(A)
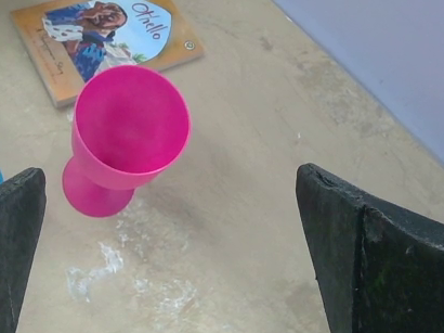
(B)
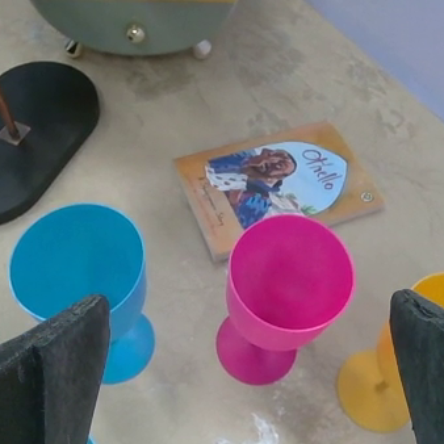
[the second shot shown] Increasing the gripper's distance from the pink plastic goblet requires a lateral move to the left.
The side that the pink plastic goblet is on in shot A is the left.
